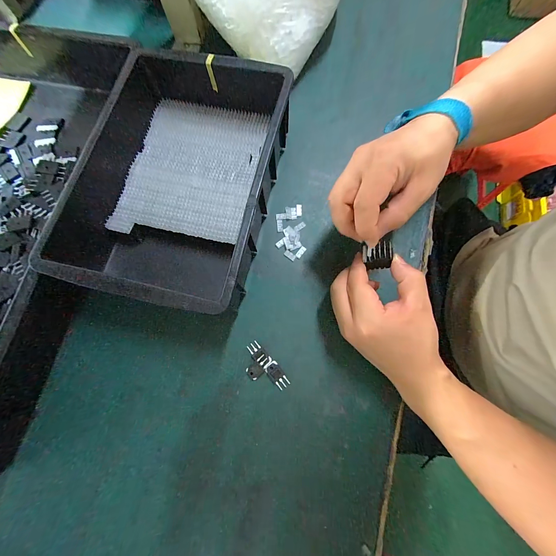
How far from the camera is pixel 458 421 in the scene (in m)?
0.209

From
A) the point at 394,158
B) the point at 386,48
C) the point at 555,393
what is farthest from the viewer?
the point at 386,48

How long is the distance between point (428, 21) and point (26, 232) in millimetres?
1283

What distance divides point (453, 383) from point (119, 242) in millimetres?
398

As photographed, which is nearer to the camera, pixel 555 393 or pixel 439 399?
pixel 439 399

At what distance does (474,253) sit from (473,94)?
0.246 metres

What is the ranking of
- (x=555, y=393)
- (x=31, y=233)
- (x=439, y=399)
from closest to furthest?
(x=439, y=399) → (x=555, y=393) → (x=31, y=233)

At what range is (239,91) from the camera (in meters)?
0.306

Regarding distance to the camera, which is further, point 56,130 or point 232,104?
point 56,130

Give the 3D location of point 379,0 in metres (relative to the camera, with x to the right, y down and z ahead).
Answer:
(0.298, -0.814, 0.708)

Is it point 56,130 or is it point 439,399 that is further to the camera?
point 56,130

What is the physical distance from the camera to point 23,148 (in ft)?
1.191

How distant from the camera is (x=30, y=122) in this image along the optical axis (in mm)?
370

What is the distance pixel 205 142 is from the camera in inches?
12.73

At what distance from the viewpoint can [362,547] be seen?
23.8 cm

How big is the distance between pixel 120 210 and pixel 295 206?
22.2cm

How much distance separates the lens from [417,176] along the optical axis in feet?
0.679

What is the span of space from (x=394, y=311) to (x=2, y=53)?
0.659 meters

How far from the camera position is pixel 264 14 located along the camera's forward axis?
31.5cm

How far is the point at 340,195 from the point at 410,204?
0.061 meters

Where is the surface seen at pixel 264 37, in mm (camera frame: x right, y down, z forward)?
(-18, -327, 328)

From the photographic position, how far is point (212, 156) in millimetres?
318

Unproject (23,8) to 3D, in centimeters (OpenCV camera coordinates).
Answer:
(-46.9, -49.6, 44.6)
